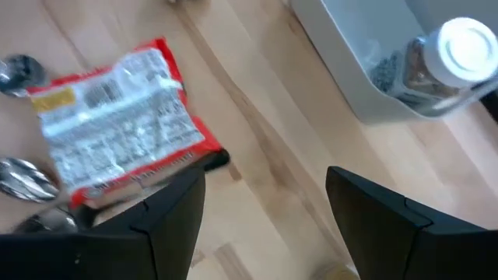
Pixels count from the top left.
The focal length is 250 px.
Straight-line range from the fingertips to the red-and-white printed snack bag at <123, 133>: 16 cm.
